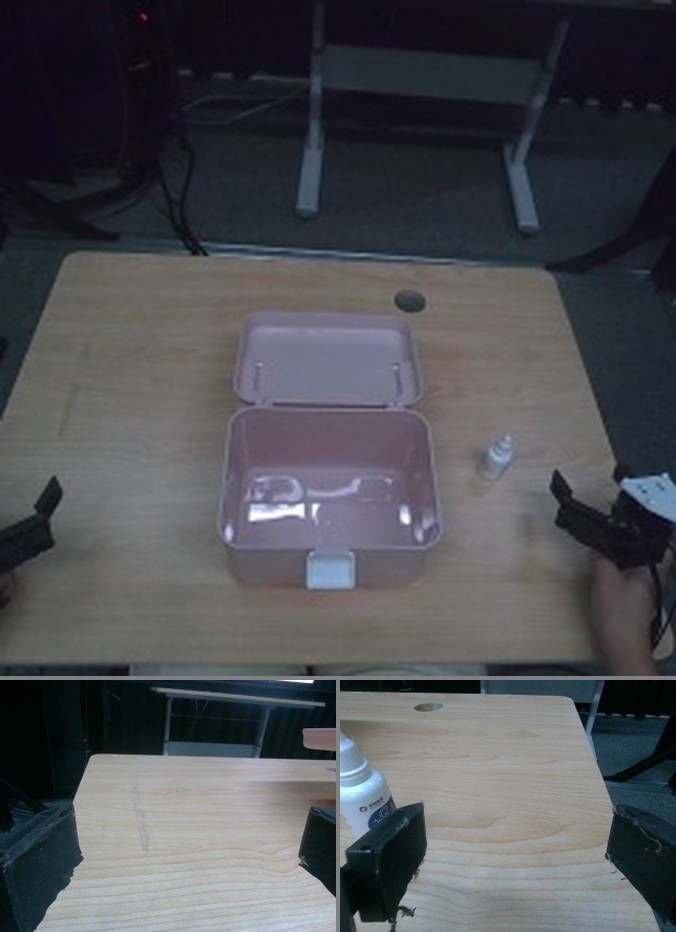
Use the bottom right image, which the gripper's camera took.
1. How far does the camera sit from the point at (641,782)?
50.4 inches.
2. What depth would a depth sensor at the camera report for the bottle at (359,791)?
4.8 inches.
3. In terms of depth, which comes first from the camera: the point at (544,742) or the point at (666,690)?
The point at (544,742).
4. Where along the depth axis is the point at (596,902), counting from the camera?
5.3 inches.
